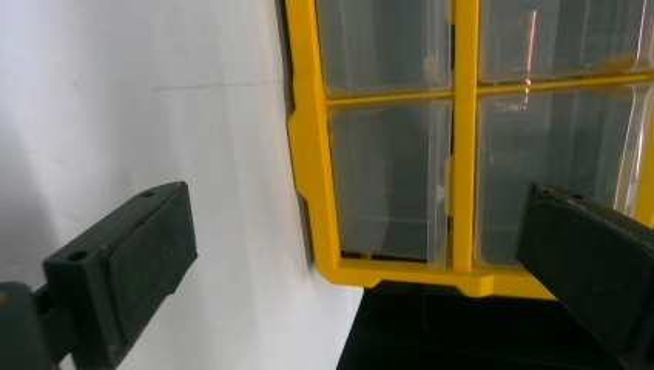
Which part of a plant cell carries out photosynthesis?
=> The chloroplast
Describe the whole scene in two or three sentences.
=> A yellow-framed organizer with clear plastic compartments sits on a pale surface, with a dark area beside it. Two dark gripper fingers reach in from the left and right edges of the view. The compartments that can be seen look empty.
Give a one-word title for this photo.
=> Organizer
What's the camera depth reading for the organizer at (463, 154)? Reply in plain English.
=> I'd estimate 0.21 m.
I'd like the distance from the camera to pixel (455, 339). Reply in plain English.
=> Maybe 1.12 m.
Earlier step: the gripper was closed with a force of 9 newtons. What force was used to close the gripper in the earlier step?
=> The gripper was closed with a force of 9 newtons.
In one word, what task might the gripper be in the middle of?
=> Grasping
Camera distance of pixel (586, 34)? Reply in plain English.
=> Somewhere near 0.17 m.
